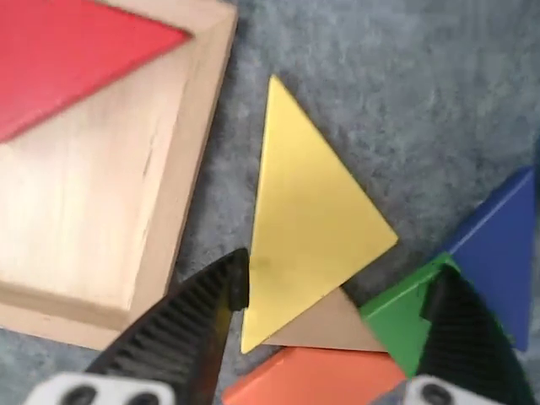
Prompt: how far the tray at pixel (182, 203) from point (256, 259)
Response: 3.2 centimetres

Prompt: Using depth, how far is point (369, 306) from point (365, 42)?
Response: 8.7 centimetres

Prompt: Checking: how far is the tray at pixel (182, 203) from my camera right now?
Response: 12.3 centimetres

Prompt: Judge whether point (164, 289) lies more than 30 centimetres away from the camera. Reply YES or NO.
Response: NO

